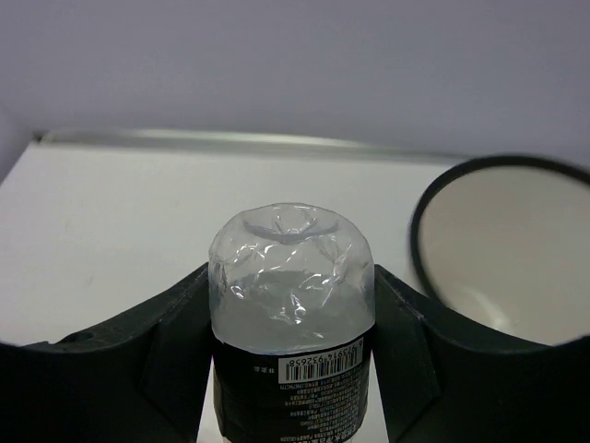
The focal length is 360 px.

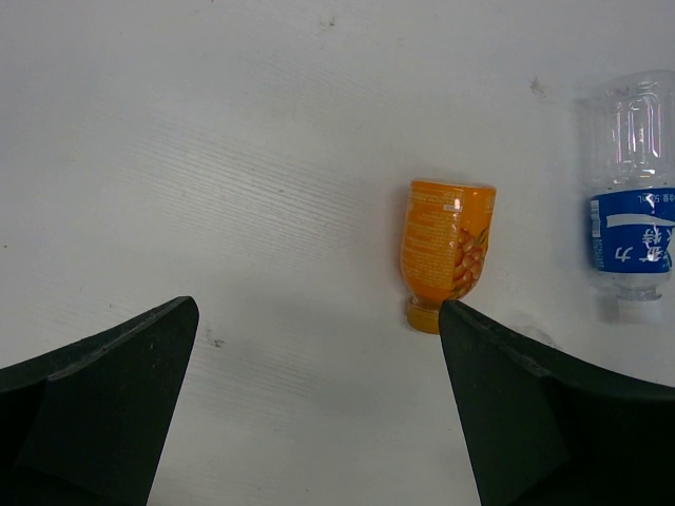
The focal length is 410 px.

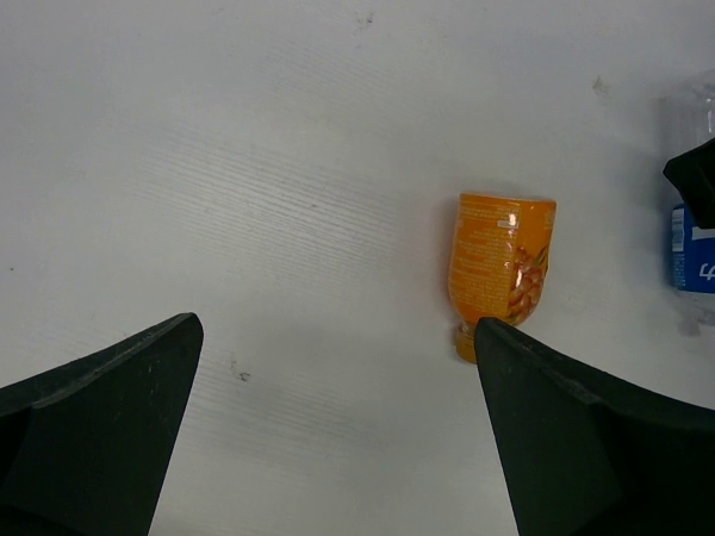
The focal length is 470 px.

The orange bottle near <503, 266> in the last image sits 28.7 centimeters from the camera.
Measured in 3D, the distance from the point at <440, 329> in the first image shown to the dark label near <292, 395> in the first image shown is 5.4 centimeters.
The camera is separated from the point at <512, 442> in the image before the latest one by 9.2 centimeters.
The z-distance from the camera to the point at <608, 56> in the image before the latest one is 37.4 centimeters.
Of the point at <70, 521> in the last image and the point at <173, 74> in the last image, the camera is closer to the point at <70, 521> in the last image.
